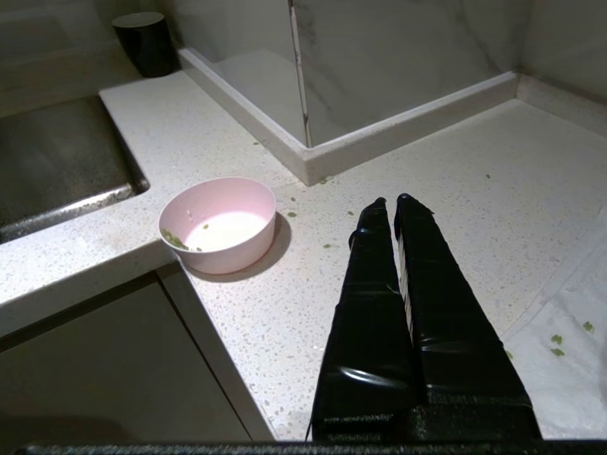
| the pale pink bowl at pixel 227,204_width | 121 millimeters |
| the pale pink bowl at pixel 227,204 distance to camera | 480 millimeters |
